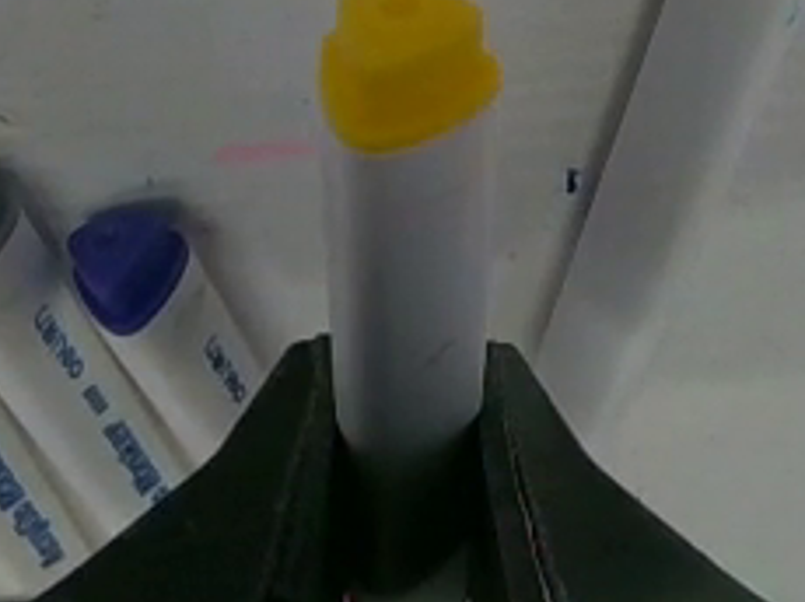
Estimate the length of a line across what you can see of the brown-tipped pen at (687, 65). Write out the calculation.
Real span ≈ 1.2 cm
Edges: (644, 49), (759, 93)
Span in pixels = √((759 − 644)² + (93 − 49)²) = 123 px
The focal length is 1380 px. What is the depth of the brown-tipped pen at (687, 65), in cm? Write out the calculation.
Depth = focal length × real span ÷ span in pixels = 1380 × 1.2 ÷ 123 = 13.5 cm
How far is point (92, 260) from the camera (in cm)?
14.5
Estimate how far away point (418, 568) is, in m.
0.12
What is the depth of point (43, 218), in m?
0.15
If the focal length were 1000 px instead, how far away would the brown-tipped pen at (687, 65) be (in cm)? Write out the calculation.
Depth = focal length × real span ÷ span in pixels = 1000 × 1.2 ÷ 123 = 9.8 cm
